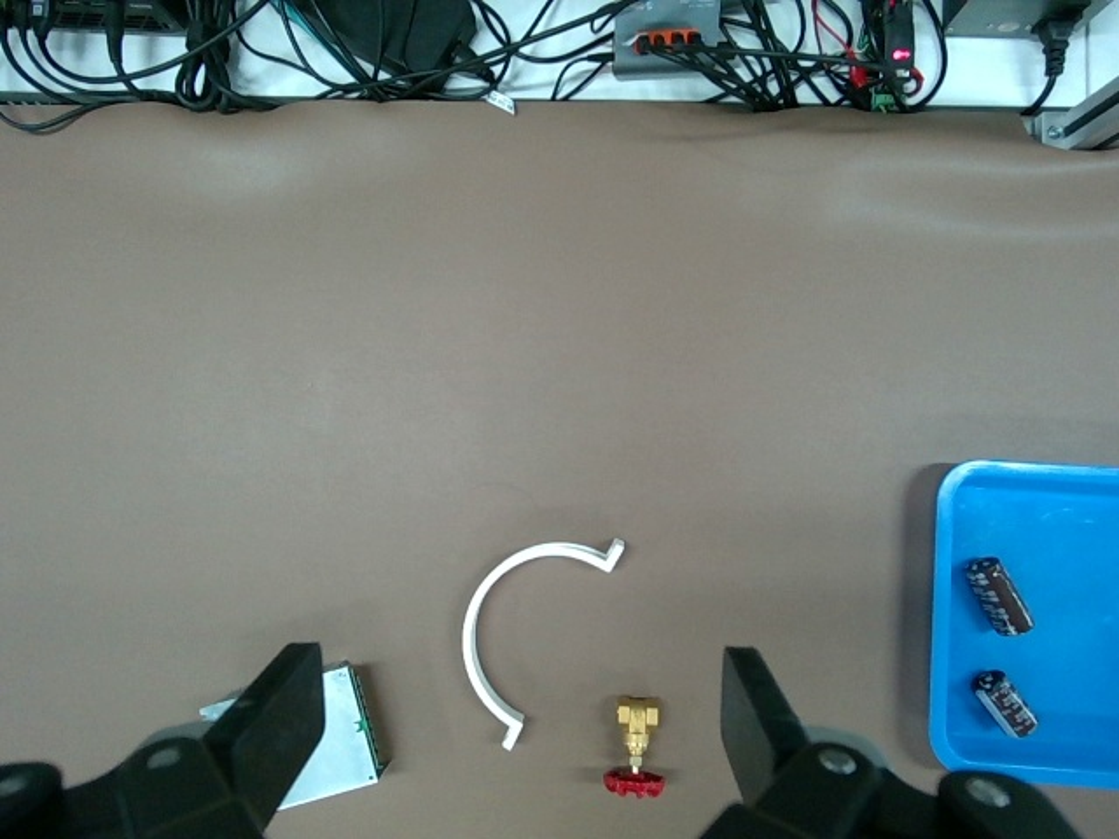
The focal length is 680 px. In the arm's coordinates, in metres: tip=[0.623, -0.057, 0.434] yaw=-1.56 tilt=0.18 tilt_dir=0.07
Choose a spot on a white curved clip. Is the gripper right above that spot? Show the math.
White curved clip: at (553, 549)
Spot straight below the gripper: (560, 547)
Offset right in the image ≈ -0.007 m
Offset up in the image ≈ -0.002 m
Image right, in the arm's axes = (cos(yaw), sin(yaw)) = (cos(-1.56), sin(-1.56)) = (0.011, -1.000)
Image up, in the arm's axes = (-sin(yaw), cos(yaw)) = (1.000, 0.011)
Move = offset right · image right + offset up · image up = -0.007 · (0.011, -1.000) + (-0.002) · (1.000, 0.011) = (-0.002, 0.007) m
Goal = tip + move = (0.623, -0.057) + (-0.002, 0.007) = (0.621, -0.050) m
Distance to move = √((-0.002)² + 0.007²) = 0.007 m
Lined up (within 0.02 m)? 0.007 < 0.02, so yes
